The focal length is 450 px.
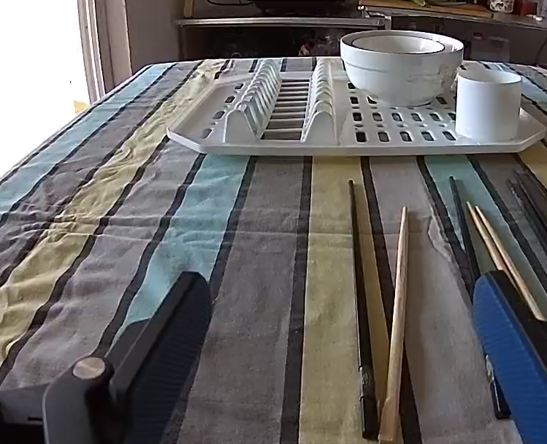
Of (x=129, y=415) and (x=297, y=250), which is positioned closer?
(x=129, y=415)

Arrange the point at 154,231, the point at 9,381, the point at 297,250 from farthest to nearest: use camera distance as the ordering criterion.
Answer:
the point at 154,231 → the point at 297,250 → the point at 9,381

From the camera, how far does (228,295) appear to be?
0.862ft

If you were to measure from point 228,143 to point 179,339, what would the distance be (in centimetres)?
34.7

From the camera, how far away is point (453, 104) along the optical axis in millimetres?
519

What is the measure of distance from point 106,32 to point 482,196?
1.300 m

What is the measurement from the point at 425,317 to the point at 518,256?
92 millimetres

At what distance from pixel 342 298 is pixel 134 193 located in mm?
210

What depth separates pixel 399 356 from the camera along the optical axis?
0.688 ft

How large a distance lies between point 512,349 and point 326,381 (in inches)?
5.24

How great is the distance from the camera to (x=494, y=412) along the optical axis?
175 mm

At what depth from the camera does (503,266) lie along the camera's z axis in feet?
0.845

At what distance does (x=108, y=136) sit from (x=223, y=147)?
172 mm

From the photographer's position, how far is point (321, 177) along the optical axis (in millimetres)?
383

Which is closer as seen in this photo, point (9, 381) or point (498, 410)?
point (498, 410)

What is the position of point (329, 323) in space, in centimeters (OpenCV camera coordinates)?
(2.9, 5.5, 23.8)

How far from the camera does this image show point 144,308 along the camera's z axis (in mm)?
254

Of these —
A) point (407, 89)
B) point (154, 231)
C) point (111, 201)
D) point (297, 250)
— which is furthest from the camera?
point (407, 89)

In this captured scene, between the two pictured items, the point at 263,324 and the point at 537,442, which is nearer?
the point at 537,442

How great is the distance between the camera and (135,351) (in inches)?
3.33

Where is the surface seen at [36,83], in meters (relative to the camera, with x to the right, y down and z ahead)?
(-1.450, -0.762, 2.343)

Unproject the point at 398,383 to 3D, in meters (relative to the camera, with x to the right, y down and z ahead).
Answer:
(0.056, 0.078, 0.197)

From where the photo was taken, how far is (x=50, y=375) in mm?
207
